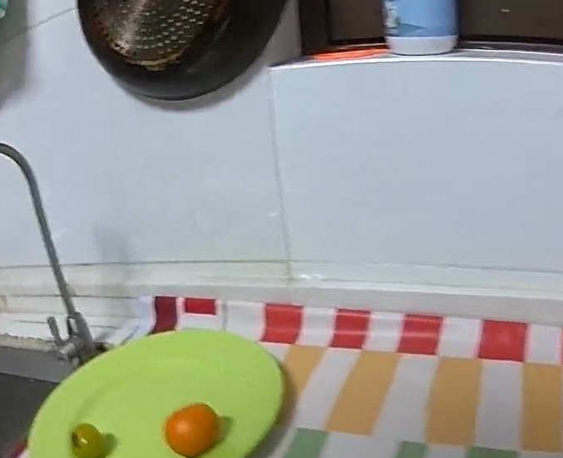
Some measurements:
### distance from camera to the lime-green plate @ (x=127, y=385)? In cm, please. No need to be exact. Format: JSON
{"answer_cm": 44}

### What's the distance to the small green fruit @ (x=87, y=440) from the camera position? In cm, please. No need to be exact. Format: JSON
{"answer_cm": 34}

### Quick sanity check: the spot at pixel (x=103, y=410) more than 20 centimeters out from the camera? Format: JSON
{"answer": true}

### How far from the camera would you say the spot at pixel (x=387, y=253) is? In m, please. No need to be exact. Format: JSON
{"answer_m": 0.46}

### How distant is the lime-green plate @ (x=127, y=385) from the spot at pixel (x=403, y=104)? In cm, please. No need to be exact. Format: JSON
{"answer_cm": 34}

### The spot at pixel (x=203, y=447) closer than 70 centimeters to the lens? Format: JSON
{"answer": true}

